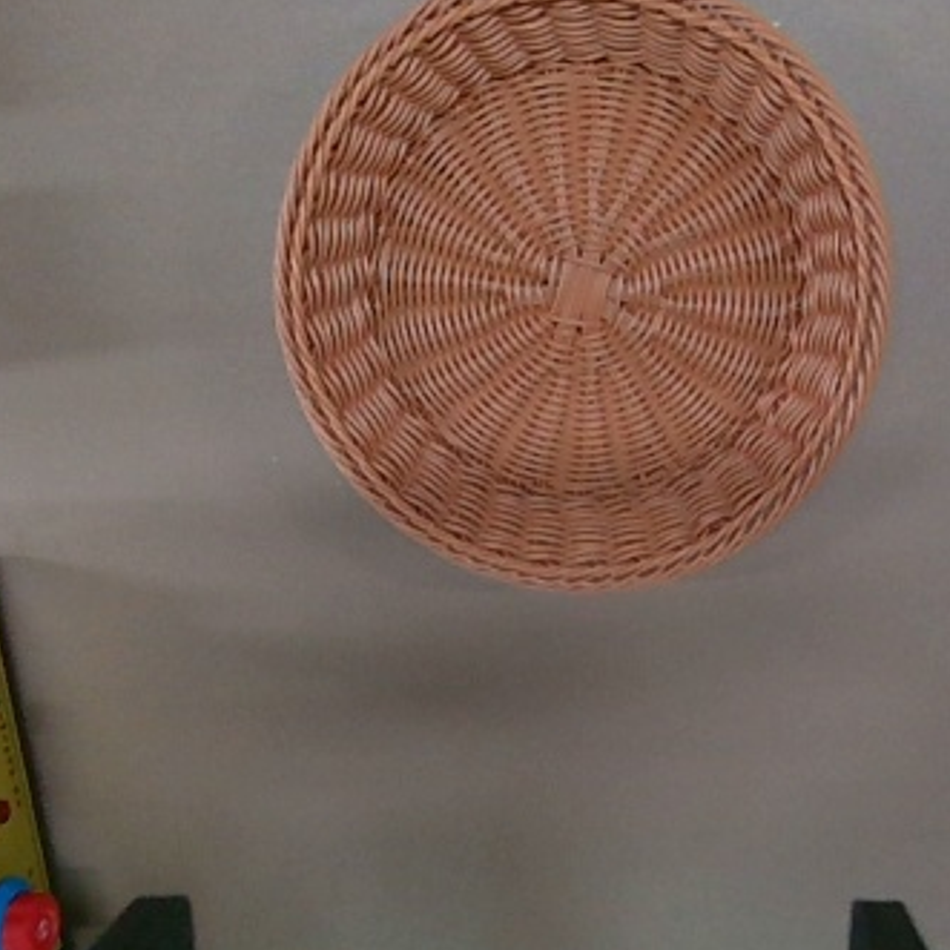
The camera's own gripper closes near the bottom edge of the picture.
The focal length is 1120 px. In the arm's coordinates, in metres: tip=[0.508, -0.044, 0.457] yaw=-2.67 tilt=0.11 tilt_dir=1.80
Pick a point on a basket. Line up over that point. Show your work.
Basket: pixel (584, 259)
Where the gripper would land: (607, 431)
Error right in the picture ≈ -0.011 m
Error up in the picture ≈ 0.089 m
Picture right, in the arm's axes = (cos(yaw), sin(yaw)) = (cos(-2.67), sin(-2.67)) = (-0.891, -0.454)
Picture up, in the arm's axes = (-sin(yaw), cos(yaw)) = (0.454, -0.891)
Move = error right × picture right + error up × picture up = -0.011 × (-0.891, -0.454) + 0.089 × (0.454, -0.891) = (0.050, -0.074) m
Target = tip + move = (0.508, -0.044) + (0.050, -0.074) = (0.558, -0.118) m
Distance to move = √(0.050² + (-0.074)²) = 0.089 m
Lined up before moving (within 0.02 m)? 0.089 ≥ 0.02, so no
